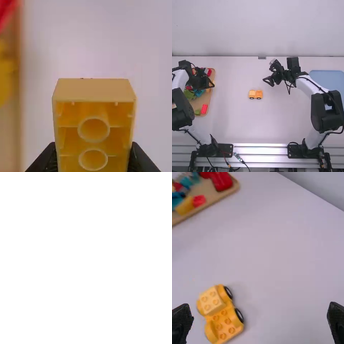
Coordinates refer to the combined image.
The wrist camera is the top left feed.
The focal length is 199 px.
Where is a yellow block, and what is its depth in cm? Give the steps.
Location: (93, 143)
Edges: (54, 132), (132, 133)
Size in the image = sqrt((132 - 54)^2 + (133 - 132)^2) = 78 px
Real size ≈ 3.2 cm
Depth = focal length * real size / size in the image = 199 * 3.2 / 78 = 8.2 cm
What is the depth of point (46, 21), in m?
0.18
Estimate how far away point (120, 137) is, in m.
0.09
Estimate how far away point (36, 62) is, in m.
0.18
